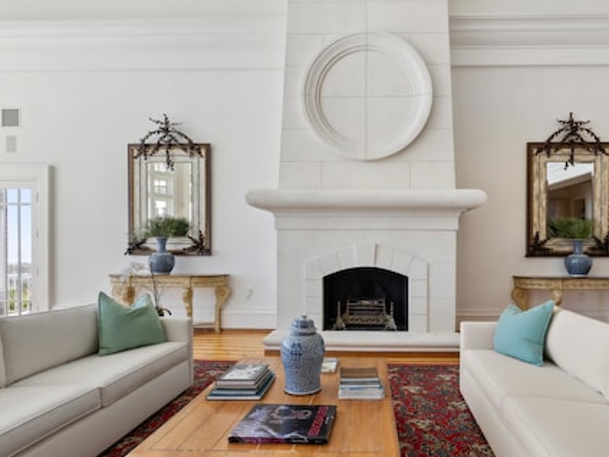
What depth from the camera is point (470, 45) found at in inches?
211

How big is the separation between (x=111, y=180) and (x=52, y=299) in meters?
1.75

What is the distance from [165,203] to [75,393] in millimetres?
3860

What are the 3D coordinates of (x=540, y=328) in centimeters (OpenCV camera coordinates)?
(154, 65, 262)

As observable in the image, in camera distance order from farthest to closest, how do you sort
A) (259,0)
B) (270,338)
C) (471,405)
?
(259,0)
(270,338)
(471,405)

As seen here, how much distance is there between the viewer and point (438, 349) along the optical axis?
4.30m

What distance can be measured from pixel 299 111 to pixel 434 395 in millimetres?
3343

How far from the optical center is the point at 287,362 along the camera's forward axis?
7.16 feet

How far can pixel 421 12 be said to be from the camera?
191 inches

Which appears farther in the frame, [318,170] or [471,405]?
[318,170]

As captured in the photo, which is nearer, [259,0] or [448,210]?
[448,210]

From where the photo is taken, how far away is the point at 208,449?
1606mm

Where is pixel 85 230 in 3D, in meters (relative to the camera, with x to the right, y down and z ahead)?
(-2.81, 0.05, 6.11)

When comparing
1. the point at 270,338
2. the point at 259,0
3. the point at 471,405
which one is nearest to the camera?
the point at 471,405

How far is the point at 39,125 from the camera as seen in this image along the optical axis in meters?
6.28

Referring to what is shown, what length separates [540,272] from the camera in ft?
16.9

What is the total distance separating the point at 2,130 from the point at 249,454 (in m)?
6.41

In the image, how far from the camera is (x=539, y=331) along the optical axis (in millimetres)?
2613

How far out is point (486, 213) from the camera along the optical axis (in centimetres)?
529

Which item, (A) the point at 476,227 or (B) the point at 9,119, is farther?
(B) the point at 9,119

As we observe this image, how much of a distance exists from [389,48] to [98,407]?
432 centimetres

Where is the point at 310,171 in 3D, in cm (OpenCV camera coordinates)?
(10, -62, 493)

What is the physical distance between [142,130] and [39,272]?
90.1 inches
